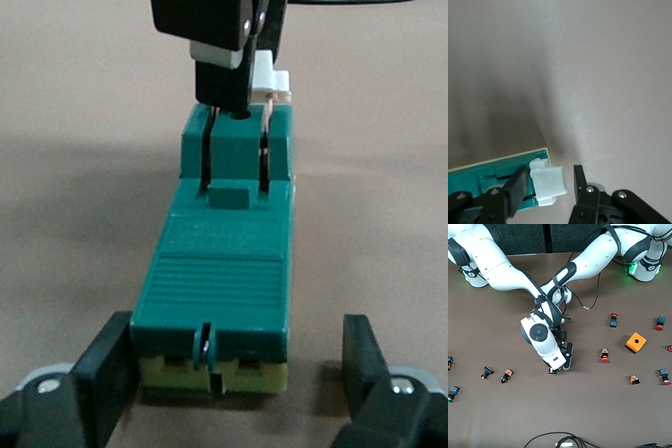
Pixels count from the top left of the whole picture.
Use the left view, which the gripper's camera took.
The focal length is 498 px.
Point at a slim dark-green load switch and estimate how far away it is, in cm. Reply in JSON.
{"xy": [222, 274], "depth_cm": 14.8}
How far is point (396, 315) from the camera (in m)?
0.17
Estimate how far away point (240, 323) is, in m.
0.13
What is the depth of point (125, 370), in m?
0.14
